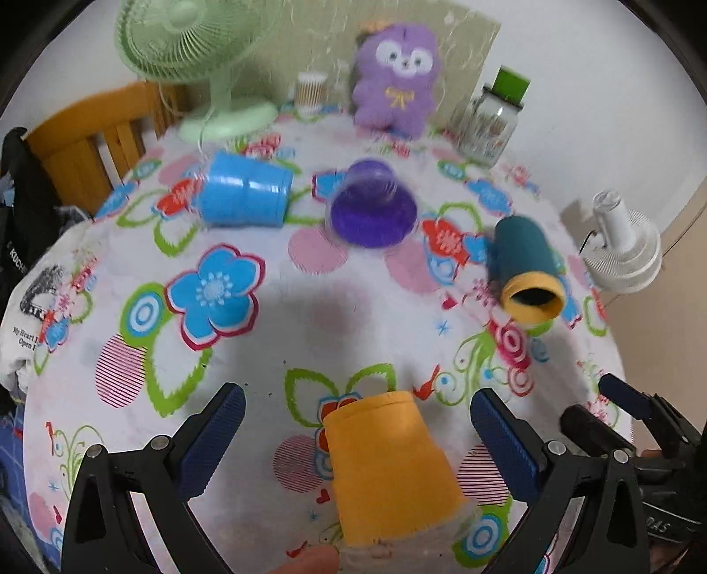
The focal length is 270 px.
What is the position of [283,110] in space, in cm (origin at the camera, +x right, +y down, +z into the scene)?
(-13.1, -35.5, 38.0)

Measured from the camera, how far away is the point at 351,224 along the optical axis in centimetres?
23.7

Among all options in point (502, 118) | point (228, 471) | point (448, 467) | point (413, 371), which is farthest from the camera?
point (502, 118)

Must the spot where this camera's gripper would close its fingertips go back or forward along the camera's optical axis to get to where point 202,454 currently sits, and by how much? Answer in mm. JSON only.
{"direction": "back", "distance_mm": 61}

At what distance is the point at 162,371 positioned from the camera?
0.507ft

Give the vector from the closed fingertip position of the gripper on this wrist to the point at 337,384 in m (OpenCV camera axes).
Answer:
(-0.012, 0.016, 0.046)

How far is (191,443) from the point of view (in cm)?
6.6

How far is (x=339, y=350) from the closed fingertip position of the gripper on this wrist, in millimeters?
59

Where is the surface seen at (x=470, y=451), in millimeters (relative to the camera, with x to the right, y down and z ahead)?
(83, 104, 165)

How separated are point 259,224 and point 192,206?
0.091 m

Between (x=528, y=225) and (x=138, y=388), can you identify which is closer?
(x=138, y=388)

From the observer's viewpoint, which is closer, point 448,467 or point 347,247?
point 448,467

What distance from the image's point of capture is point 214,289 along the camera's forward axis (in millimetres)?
193

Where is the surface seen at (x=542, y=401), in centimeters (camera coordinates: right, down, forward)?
(16.8, 8.4, 19.2)

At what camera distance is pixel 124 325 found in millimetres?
162

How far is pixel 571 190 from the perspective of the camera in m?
0.545

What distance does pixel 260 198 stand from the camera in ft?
0.634

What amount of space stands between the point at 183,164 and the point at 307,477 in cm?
37.7

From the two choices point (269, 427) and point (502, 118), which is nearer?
point (269, 427)

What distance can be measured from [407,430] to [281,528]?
0.105m

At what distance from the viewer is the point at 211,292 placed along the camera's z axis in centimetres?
19.2

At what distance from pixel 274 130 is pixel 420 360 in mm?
379

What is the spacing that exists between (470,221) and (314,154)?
0.212 meters

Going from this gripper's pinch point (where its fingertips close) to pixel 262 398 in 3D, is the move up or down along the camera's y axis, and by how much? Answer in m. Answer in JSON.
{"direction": "down", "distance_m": 0.024}

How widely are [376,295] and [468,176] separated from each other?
10.97 inches

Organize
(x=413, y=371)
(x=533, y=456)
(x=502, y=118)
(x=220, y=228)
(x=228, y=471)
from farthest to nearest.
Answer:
1. (x=502, y=118)
2. (x=220, y=228)
3. (x=413, y=371)
4. (x=228, y=471)
5. (x=533, y=456)

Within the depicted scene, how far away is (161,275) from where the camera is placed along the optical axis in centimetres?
18.9
